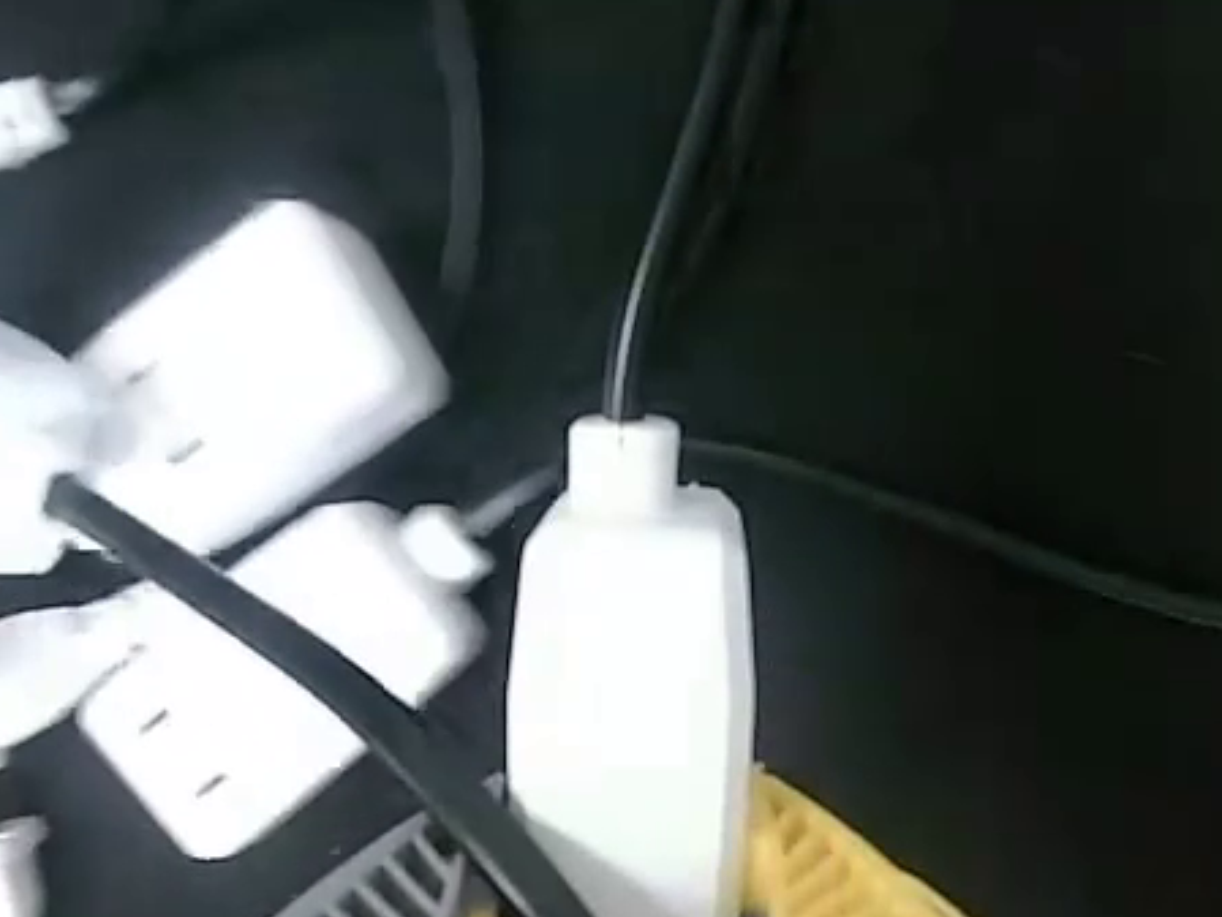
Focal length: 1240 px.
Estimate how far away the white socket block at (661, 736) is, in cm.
12.7
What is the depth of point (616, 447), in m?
0.129
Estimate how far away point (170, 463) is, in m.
0.164
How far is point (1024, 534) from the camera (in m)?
0.175
